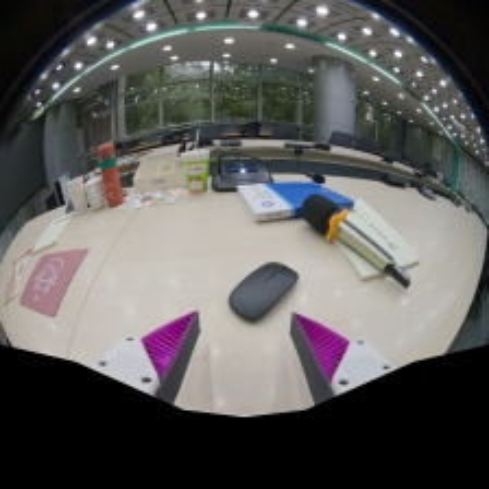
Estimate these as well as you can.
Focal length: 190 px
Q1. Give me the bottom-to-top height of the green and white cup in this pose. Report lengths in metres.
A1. around 0.133 metres

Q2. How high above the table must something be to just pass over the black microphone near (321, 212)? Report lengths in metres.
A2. around 0.070 metres

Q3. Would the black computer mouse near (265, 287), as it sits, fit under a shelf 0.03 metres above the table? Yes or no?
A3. yes

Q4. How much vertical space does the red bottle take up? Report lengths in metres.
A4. around 0.211 metres

